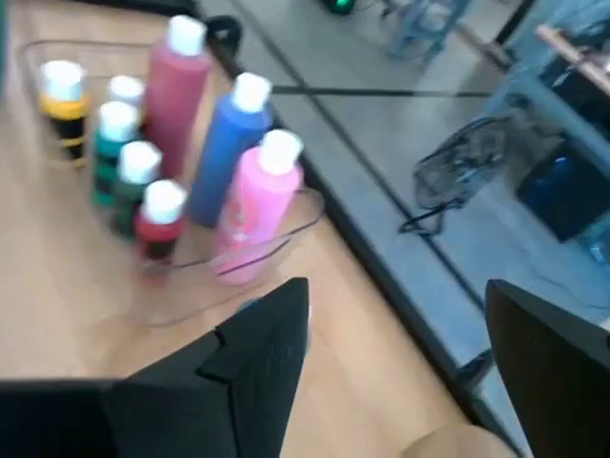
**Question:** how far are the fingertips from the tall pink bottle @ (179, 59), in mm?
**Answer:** 344

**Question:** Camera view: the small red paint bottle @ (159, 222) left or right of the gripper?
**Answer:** left

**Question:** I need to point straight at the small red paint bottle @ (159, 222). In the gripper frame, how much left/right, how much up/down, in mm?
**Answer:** 166 to the left; 51 down

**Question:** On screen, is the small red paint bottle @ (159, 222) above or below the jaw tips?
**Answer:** above

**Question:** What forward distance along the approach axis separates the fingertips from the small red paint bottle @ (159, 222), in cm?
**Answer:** 19.9

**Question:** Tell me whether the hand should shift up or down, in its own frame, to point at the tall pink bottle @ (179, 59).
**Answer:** up

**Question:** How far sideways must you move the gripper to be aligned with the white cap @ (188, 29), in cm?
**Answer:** 15.9 to the left

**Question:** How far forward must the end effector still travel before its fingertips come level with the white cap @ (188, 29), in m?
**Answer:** 0.290

